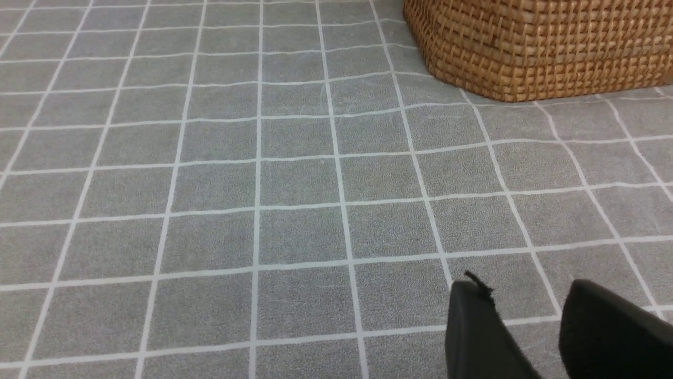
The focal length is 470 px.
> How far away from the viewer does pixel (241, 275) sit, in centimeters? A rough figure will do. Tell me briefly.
The camera is separated from pixel (241, 275) by 24 centimeters.
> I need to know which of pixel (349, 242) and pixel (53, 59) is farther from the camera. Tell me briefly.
Of pixel (349, 242) and pixel (53, 59), the one farther from the camera is pixel (53, 59).
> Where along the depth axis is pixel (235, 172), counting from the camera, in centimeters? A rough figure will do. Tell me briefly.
In camera coordinates, pixel (235, 172) has a depth of 29 centimeters.
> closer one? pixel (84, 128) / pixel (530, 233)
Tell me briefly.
Checking pixel (84, 128) against pixel (530, 233), the one with less depth is pixel (530, 233).
